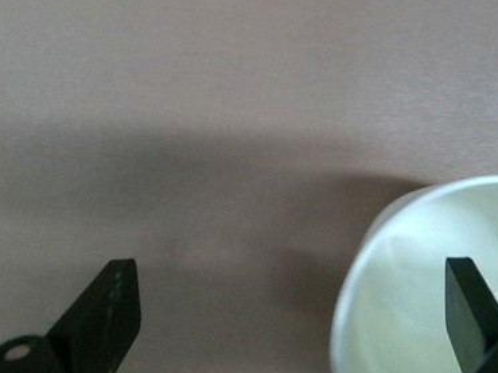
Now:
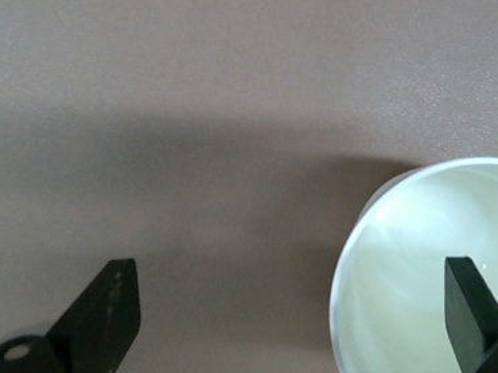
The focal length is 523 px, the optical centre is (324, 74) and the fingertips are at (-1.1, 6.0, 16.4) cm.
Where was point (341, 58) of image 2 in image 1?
[342, 70]
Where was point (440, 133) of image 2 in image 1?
[449, 150]
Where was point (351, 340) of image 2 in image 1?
[354, 367]
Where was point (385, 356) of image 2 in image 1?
out of view
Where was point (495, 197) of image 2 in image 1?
out of view
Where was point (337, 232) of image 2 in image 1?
[340, 256]
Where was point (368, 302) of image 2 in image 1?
[372, 328]
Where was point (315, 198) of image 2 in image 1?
[316, 220]
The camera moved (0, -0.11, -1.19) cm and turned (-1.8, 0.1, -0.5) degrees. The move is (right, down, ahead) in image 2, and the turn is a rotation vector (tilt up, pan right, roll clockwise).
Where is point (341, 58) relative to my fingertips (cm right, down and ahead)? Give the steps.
In image 1: (342, 70)
Lens distortion: small
With the camera's turn undone = (342, 70) rotated by (1.8, -0.1, 0.5) degrees = (341, 54)
Disparity in y = 54 - 58 = -4 px, too small to triangulate
Depth by eye ≈ 21.5 cm
Right of the camera = (x - centre x) × depth / focal length = (341 - 324) × 21.5 / 523 = 0.7 cm
Down from the camera = (y - centre y) × depth / focal length = (58 - 74) × 21.5 / 523 = -0.7 cm
Offset = (right, down, depth) - fingertips = (0.7, -0.7, 21.5) - (-1.1, 6.0, 16.4) = (1.8, -6.7, 5.1) cm
Between the fingers? no
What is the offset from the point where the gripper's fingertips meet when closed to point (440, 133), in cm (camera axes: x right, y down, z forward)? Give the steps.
In image 1: (449, 150)
Lens distortion: small
With the camera's turn undone = (449, 150) rotated by (1.8, -0.1, 0.5) degrees = (447, 134)
Disparity in x = 447 - 440 = 7 px, too small to triangulate
Depth by eye ≈ 21.0 cm
Right of the camera = (x - centre x) × depth / focal length = (440 - 324) × 21.0 / 523 = 4.7 cm
Down from the camera = (y - centre y) × depth / focal length = (133 - 74) × 21.0 / 523 = 2.4 cm
Offset = (right, down, depth) - fingertips = (4.7, 2.4, 21.0) - (-1.1, 6.0, 16.4) = (5.8, -3.6, 4.6) cm
Between the fingers? no
